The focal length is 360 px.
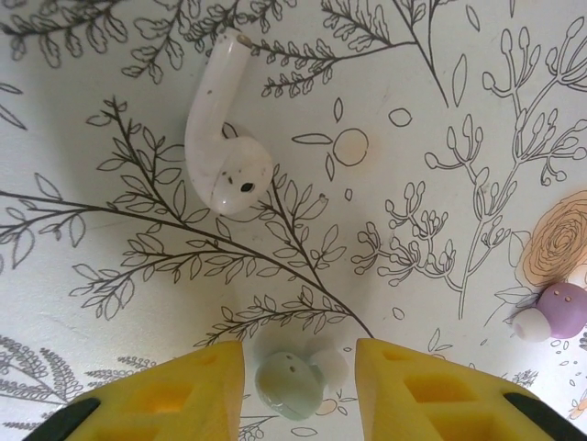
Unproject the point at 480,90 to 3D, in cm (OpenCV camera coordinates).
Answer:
(4.6, -3.2, 8.8)

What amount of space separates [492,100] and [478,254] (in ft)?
0.16

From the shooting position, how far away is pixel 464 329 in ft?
0.43

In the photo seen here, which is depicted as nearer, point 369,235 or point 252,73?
point 252,73

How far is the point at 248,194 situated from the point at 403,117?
0.04 meters

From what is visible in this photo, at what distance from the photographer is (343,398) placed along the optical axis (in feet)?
0.41

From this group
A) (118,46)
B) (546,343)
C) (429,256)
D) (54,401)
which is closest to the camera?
(118,46)

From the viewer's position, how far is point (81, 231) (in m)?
0.07

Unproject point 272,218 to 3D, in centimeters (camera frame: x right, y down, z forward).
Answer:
(-0.5, 0.0, 8.4)

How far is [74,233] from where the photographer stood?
7.1 cm

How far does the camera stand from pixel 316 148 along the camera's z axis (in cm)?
8.1

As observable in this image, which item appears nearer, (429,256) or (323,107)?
(323,107)

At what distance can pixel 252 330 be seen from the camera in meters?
0.10

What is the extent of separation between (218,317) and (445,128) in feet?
0.24

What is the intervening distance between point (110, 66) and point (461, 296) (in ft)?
0.39

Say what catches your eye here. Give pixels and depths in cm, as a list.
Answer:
- white earbud (225, 152): 6.4 cm
- green earbud (293, 386): 9.4 cm
- purple earbud (561, 310): 12.8 cm

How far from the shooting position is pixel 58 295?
0.07 metres

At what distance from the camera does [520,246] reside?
0.12m
